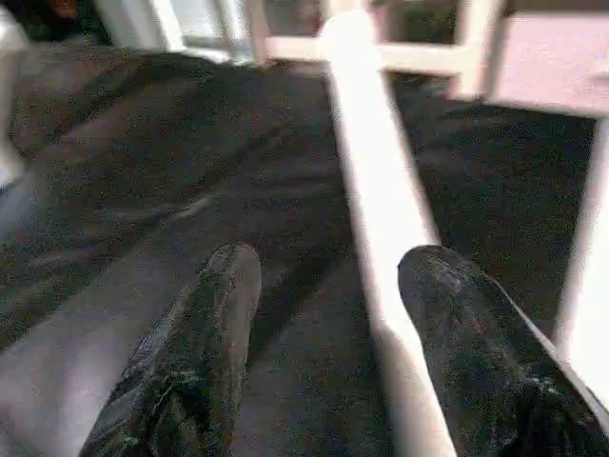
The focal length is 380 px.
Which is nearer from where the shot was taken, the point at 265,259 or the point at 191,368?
the point at 191,368

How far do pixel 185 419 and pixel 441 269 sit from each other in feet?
0.206

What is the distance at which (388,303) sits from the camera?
176 mm

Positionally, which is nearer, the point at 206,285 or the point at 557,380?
the point at 557,380

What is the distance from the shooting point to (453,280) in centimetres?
8.4

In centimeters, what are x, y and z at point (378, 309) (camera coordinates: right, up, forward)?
(3.5, -3.8, 17.5)

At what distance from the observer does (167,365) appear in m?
0.062

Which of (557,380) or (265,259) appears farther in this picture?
(265,259)

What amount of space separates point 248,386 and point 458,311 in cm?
11.0

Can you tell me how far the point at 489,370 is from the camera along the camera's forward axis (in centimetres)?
6.7

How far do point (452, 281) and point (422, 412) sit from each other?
0.079 m

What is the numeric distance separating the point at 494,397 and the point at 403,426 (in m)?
0.085

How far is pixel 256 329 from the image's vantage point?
7.07 inches

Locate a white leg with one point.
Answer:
(370,189)

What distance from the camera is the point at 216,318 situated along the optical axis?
7.4 centimetres

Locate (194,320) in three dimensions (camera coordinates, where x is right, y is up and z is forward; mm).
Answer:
(-20, -18, 72)

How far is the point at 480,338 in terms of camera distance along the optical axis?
71mm

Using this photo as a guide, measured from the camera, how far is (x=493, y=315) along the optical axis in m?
0.073
